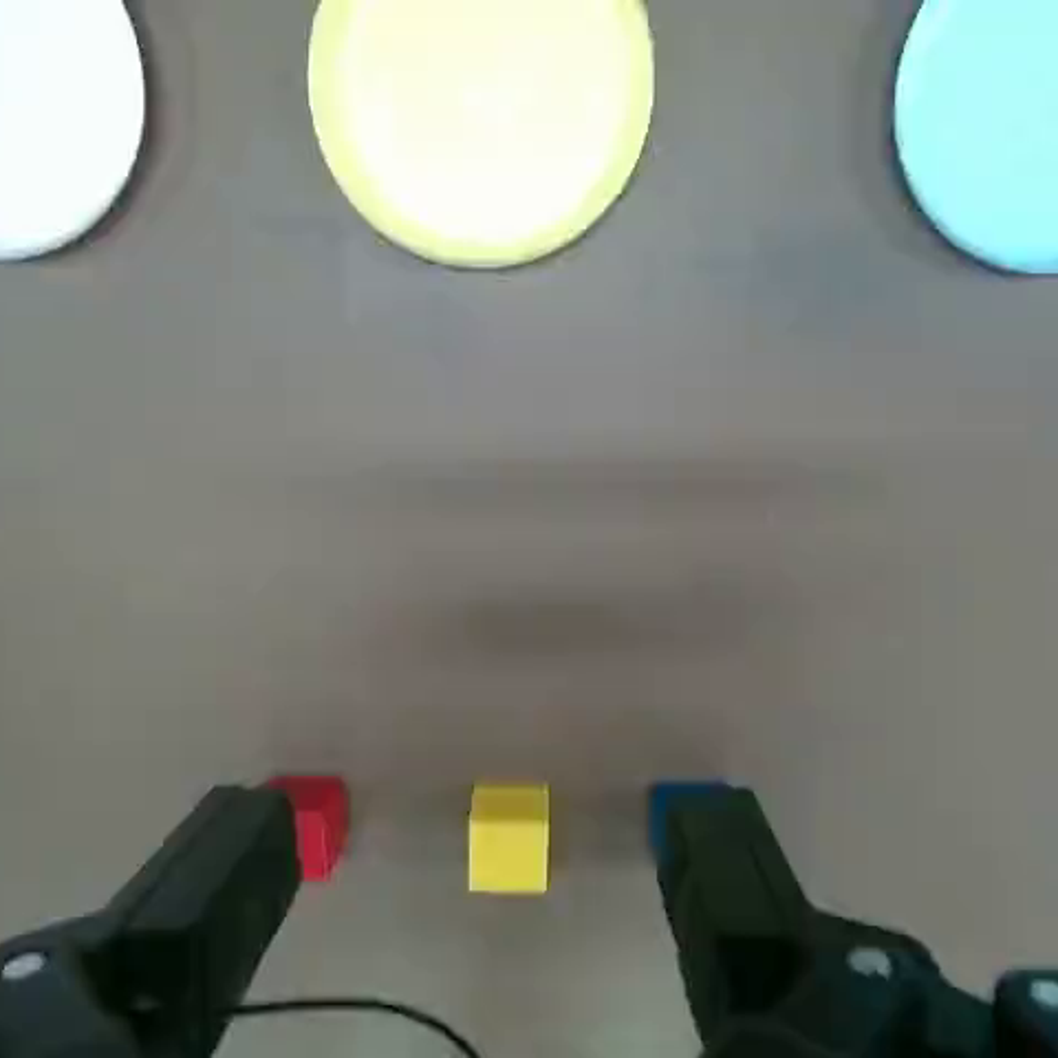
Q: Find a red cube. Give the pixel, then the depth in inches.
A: (314, 823), 20.5 inches
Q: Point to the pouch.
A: I can't tell, because I don't see any pouch.
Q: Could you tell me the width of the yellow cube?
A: 2.0 inches.
